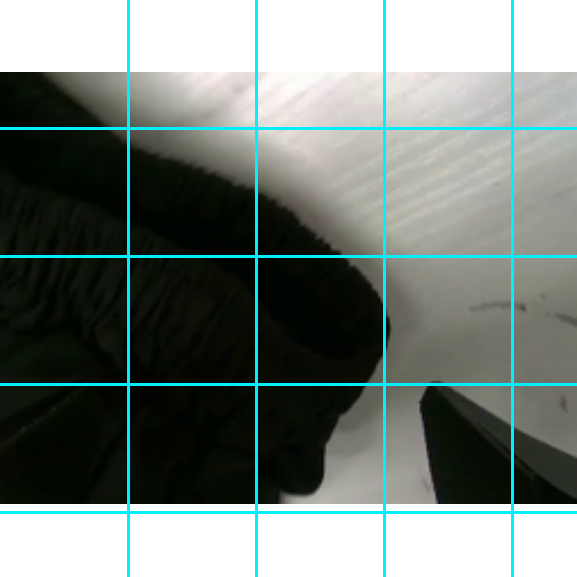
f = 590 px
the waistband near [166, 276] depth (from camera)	154 millimeters
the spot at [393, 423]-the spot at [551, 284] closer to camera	the spot at [551, 284]
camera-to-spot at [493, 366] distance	169 millimeters
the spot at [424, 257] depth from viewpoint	163 millimeters
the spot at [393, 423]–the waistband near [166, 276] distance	86 millimeters
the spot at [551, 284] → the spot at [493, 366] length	29 millimeters
